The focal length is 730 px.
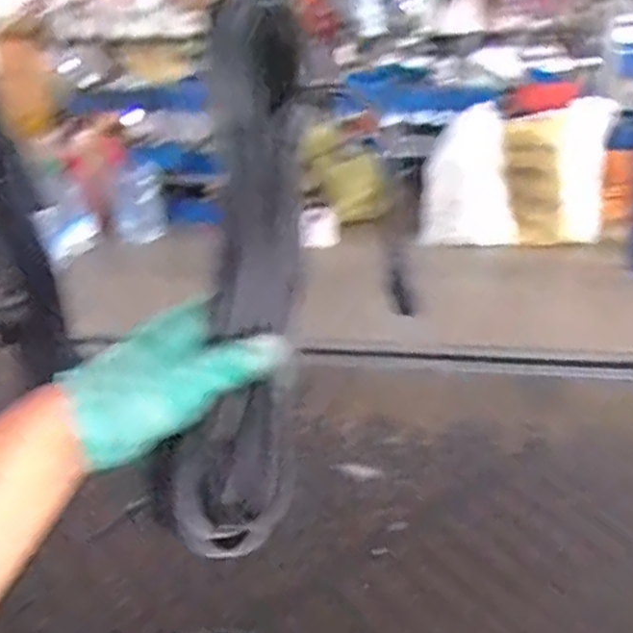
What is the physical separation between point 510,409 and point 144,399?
0.90 m

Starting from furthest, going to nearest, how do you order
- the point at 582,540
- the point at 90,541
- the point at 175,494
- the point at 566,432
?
the point at 566,432, the point at 582,540, the point at 90,541, the point at 175,494

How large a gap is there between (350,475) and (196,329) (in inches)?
26.09

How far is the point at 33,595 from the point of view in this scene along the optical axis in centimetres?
83.4

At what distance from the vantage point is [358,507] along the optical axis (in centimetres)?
101.6

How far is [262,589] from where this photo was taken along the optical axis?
35.61 inches

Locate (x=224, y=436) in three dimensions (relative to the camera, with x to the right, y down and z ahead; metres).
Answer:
(-0.057, 0.074, 0.445)

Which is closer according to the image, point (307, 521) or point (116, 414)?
point (116, 414)

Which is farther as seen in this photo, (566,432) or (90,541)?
(566,432)

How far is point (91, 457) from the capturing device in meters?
0.43

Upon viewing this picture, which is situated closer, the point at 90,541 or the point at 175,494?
the point at 175,494

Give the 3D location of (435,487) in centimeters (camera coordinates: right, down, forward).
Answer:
(18.0, 26.0, 109.3)

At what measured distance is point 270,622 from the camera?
85.1 centimetres

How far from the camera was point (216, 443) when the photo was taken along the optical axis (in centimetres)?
44.3

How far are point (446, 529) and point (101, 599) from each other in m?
0.45

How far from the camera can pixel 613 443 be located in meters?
1.18

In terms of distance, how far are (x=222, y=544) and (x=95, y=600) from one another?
1.727ft

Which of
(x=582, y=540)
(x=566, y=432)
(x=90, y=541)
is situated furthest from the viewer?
(x=566, y=432)

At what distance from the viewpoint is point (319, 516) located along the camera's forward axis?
99.4cm

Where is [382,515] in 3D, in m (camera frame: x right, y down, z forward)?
(0.092, 0.277, 1.002)

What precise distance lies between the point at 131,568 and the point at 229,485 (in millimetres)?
513

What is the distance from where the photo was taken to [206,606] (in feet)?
2.94

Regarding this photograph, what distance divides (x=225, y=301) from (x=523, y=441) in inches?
33.69
